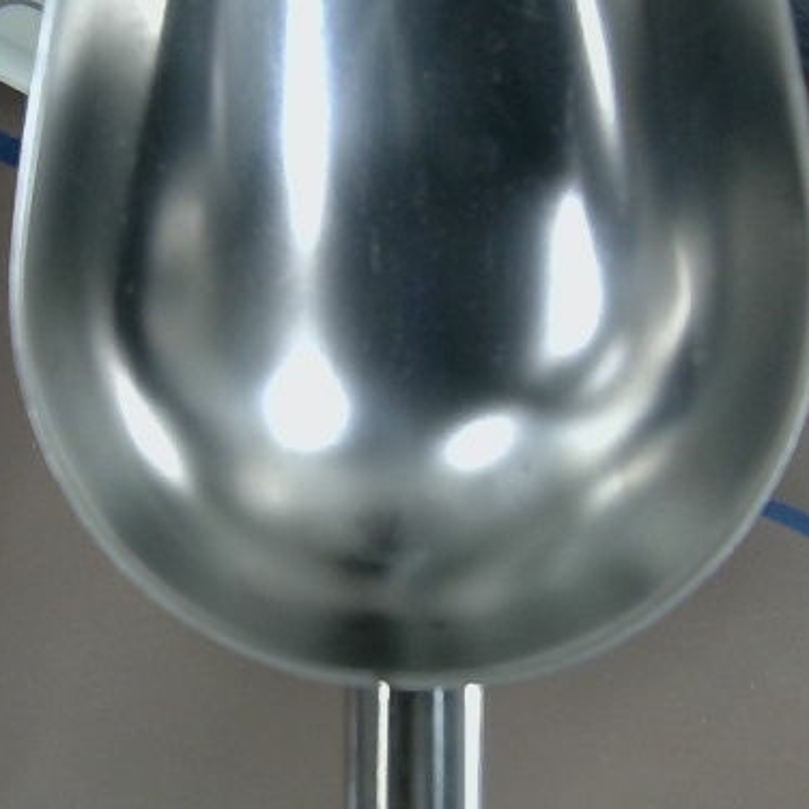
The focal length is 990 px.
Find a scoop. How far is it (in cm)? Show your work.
Location: (416, 297)
Edge pixels: (41, 447), (792, 447)
Size in the image = 792 − 41 = 751 px
True size ≈ 11.2 cm
Depth = focal length × true size ÷ size in the image = 990 × 11.2 ÷ 751 = 14.8 cm
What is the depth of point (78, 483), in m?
0.141
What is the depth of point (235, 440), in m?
0.151
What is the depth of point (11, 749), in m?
0.469
